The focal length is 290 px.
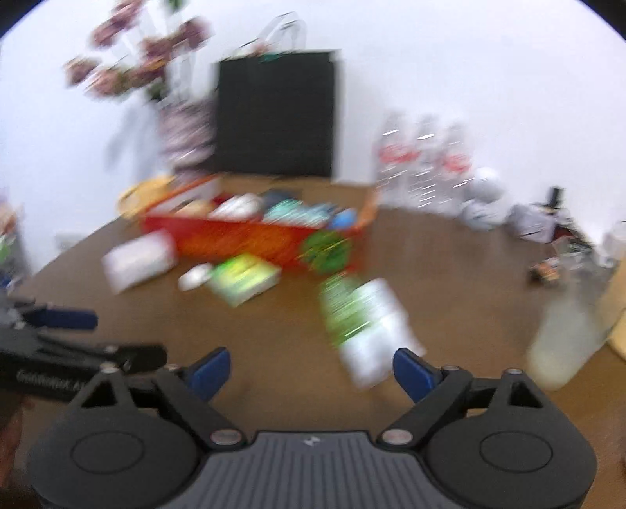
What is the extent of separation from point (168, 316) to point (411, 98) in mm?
607

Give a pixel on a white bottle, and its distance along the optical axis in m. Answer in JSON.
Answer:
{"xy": [381, 313], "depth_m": 0.252}

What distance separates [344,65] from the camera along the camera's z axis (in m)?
0.492

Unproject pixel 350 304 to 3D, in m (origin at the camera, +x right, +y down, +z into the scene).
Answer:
(0.032, 0.019, 0.260)

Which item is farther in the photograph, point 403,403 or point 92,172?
point 92,172

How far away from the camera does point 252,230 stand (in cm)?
33.6

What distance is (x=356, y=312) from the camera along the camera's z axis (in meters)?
0.250

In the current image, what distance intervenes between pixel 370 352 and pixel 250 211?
0.342 metres

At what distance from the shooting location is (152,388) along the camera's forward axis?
7.6 centimetres

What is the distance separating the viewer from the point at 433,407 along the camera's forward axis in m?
0.067

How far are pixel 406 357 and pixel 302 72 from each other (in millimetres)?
516

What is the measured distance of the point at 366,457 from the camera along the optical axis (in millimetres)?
50

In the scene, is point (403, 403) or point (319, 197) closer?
point (403, 403)

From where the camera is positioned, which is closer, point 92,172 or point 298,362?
point 298,362

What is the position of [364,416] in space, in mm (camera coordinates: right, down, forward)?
(37, 97, 194)

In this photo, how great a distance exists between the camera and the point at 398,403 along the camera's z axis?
0.667 ft

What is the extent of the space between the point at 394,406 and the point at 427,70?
630mm

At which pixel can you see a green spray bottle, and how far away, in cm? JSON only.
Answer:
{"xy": [344, 309], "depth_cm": 25.9}

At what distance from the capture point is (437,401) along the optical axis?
7.0cm
